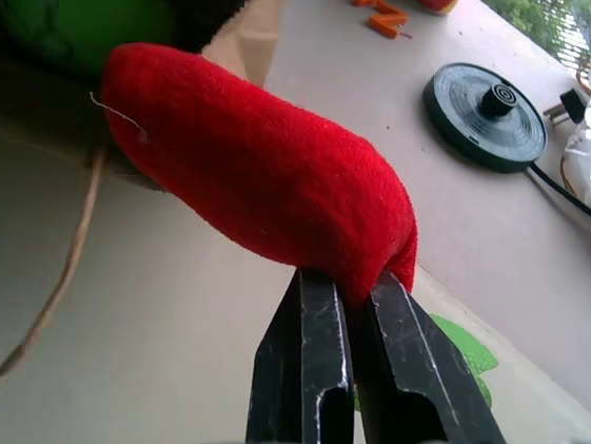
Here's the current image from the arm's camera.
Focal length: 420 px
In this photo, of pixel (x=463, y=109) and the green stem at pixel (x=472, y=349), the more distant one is pixel (x=463, y=109).
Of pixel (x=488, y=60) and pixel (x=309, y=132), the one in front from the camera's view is pixel (x=309, y=132).
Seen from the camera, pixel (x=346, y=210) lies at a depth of 7.7 cm.
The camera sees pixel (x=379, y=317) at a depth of 6.8 cm.
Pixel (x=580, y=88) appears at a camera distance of 38.8 cm.
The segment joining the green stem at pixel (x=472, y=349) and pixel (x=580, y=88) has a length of 31.6 cm.
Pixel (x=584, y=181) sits 30.4 cm from the camera.
